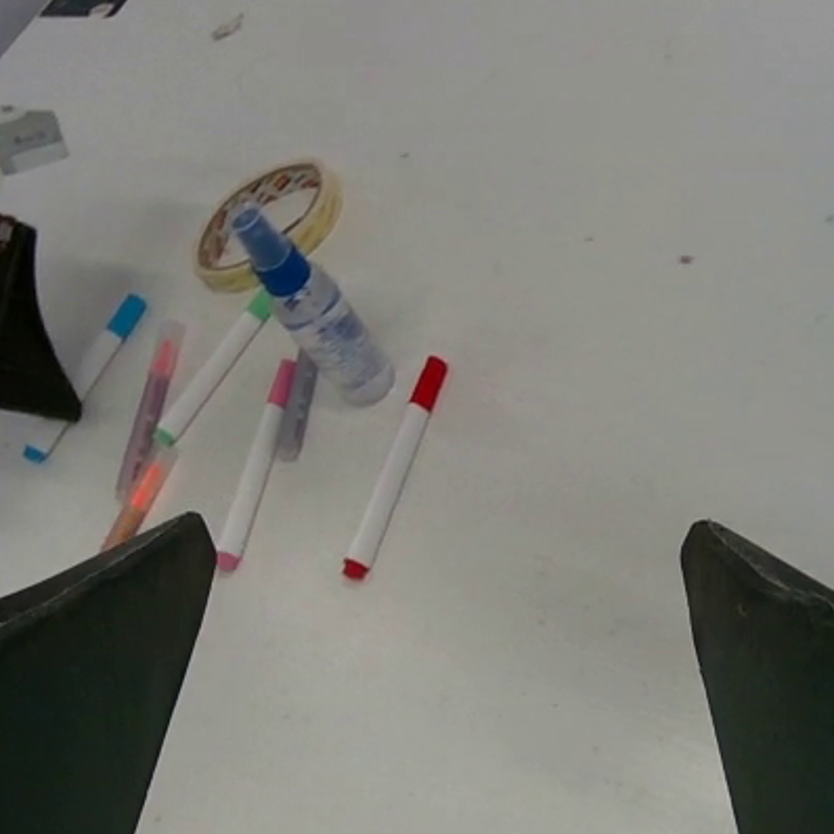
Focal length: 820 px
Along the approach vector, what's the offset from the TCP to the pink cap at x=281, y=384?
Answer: Around 23.4 cm.
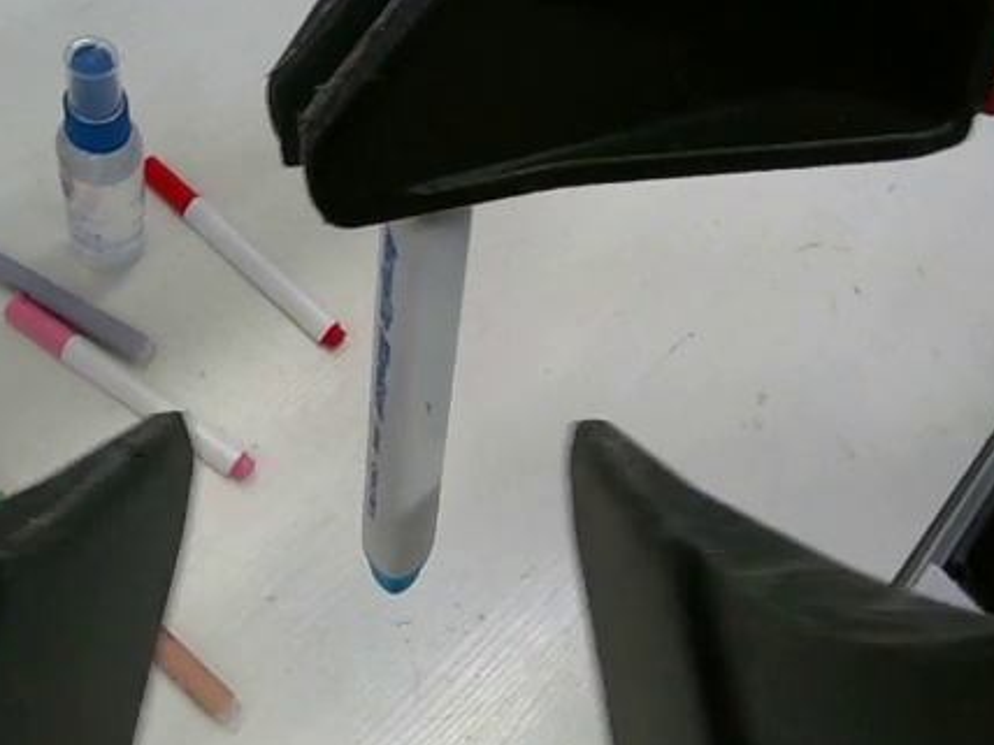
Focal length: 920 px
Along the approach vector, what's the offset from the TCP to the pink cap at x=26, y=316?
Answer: Around 16.4 cm.
